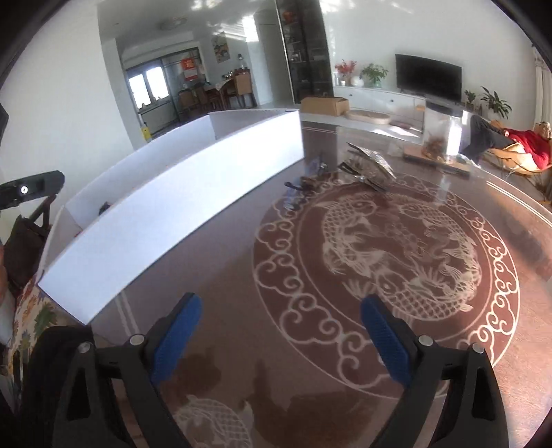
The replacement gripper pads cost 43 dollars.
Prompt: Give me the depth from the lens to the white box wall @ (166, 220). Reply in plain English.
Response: Roughly 24.0cm from the viewpoint.

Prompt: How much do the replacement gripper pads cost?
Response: The replacement gripper pads cost 43 dollars.

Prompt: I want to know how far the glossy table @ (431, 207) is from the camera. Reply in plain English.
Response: It's roughly 23.8cm from the lens.

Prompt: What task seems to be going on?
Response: Handling or packing items at a table

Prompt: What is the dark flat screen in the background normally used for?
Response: It is normally used for watching shows, films or other video.

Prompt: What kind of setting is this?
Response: A room in a home

